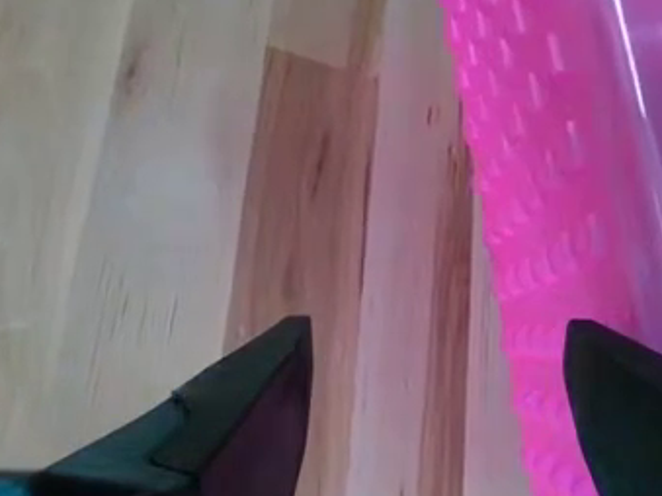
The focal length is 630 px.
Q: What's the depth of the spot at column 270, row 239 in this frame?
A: About 8.3 in
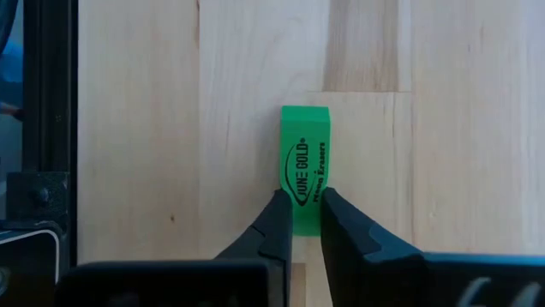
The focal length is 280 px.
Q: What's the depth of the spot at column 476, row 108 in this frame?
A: About 3.4 in
